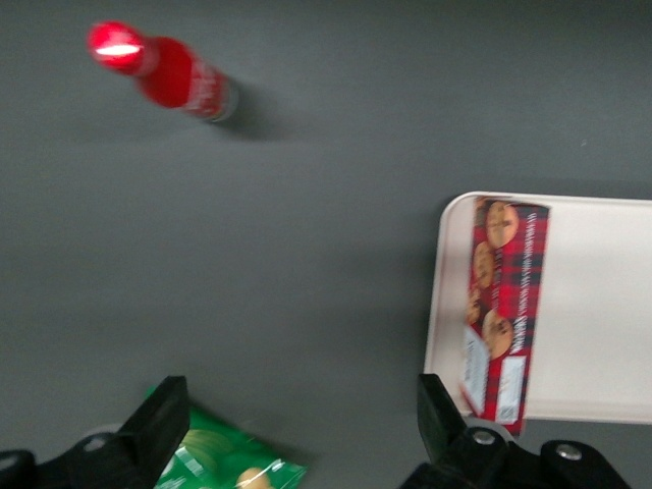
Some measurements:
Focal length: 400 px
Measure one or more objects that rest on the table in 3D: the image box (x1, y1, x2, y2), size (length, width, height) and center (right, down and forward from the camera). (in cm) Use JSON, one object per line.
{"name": "red bottle", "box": [88, 21, 237, 121], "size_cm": [6.7, 5.0, 13.7], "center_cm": [-12.6, -14.0, 33.5]}

